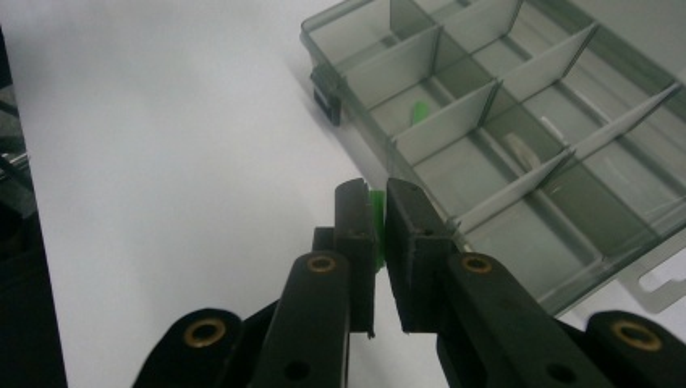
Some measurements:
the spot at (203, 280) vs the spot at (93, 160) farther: The spot at (93, 160)
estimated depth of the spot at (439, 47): 8.0 inches
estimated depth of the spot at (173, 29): 10.9 inches
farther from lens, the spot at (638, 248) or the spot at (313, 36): The spot at (313, 36)
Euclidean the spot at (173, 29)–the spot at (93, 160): 4.7 inches
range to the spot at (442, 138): 7.6 inches
